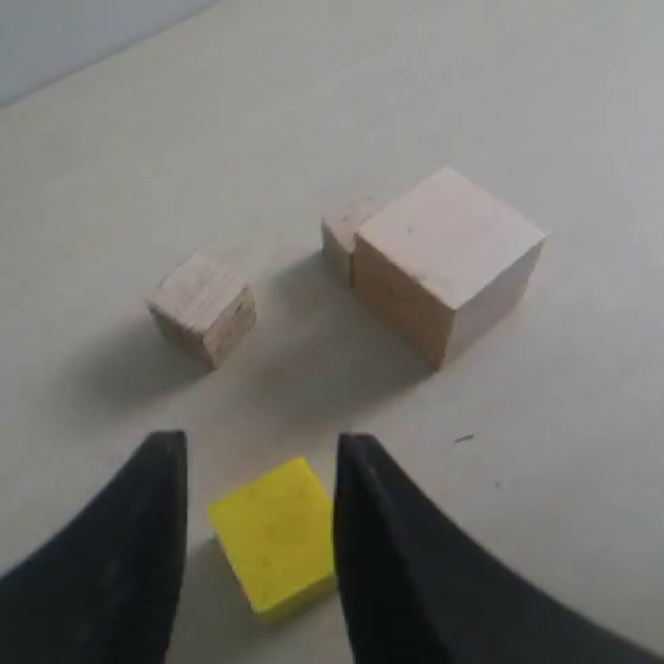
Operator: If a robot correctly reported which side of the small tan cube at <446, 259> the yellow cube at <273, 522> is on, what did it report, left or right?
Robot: left
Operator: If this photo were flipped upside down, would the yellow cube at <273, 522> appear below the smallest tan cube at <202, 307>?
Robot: no
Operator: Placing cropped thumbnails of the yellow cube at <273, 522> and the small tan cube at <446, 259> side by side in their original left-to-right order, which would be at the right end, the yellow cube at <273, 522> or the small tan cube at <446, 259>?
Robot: the small tan cube
